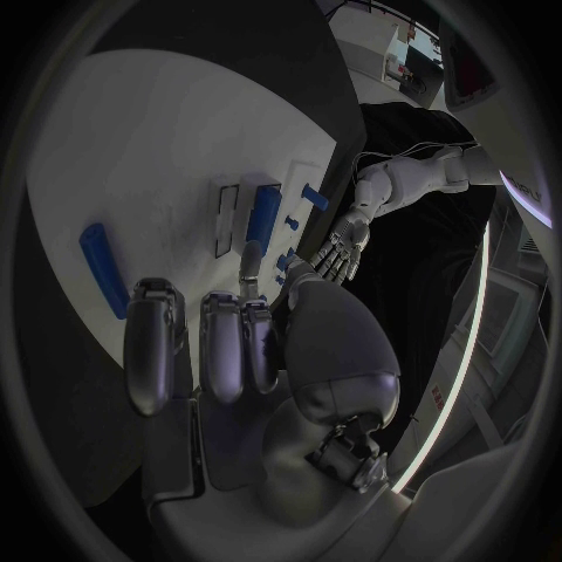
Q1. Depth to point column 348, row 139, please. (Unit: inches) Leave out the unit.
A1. 12.4

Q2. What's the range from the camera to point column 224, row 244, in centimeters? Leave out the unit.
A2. 14.0

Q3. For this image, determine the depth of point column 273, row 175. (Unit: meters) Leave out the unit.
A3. 0.162

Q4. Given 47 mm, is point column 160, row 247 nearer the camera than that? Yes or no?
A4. No

